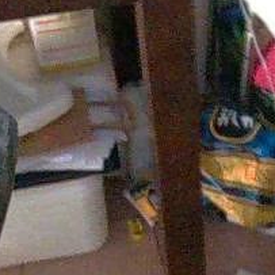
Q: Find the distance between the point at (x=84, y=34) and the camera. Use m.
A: Around 1.092 m.
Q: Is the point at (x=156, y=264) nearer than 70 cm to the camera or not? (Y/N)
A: N
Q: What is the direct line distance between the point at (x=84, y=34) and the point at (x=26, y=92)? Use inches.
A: roughly 6.6 in
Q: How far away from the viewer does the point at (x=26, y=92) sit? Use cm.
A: Close to 104.5 cm.
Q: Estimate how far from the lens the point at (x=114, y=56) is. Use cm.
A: About 115.8 cm.
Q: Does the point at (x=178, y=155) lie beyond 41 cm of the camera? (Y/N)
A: Y
